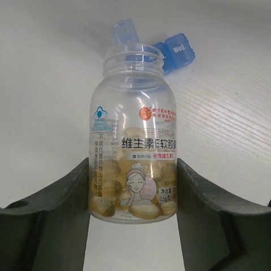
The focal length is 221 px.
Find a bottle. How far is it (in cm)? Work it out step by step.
Location: (134, 113)
Opposite edges: (132, 43), (132, 223)
Size in pixels = 223 - 43 = 180 px
True size ≈ 9.3 cm
Distance = focal length × true size / size in pixels = 221 × 9.3 / 180 = 11.4 cm
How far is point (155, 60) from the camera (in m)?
0.123
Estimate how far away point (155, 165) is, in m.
0.108
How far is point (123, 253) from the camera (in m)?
0.275
